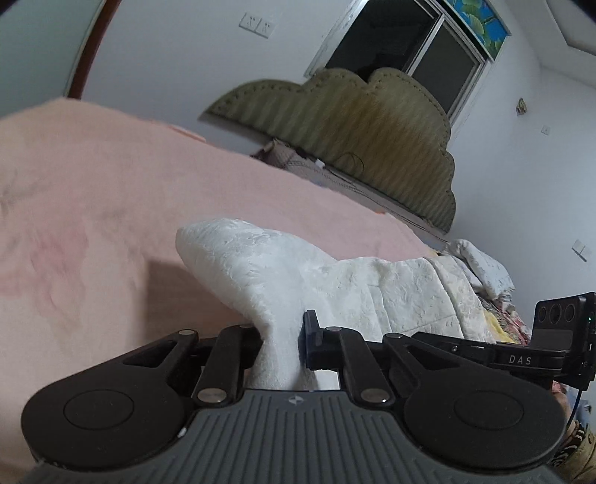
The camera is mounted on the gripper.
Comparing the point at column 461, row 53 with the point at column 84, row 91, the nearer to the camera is the point at column 84, row 91.
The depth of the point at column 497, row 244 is 1828 millimetres.
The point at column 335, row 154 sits 1546 millimetres from the camera.
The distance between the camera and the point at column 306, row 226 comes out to 499 millimetres.
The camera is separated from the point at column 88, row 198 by 256 millimetres.
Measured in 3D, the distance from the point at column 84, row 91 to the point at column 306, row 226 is 1476 millimetres.
